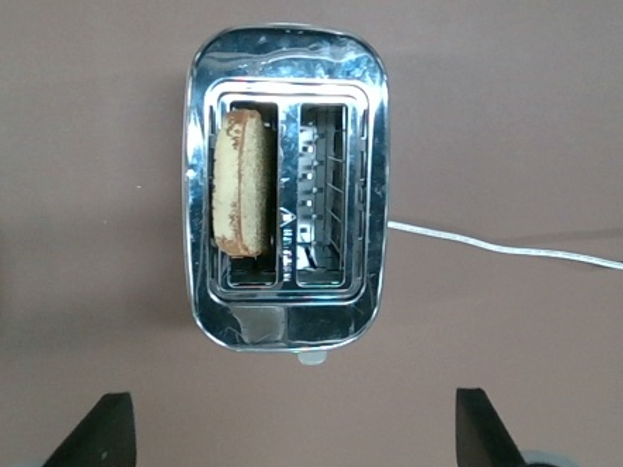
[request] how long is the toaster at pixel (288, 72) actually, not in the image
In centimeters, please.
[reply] 25 cm
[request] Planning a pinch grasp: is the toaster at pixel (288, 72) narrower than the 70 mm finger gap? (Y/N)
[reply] N
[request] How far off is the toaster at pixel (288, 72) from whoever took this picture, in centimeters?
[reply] 40 cm
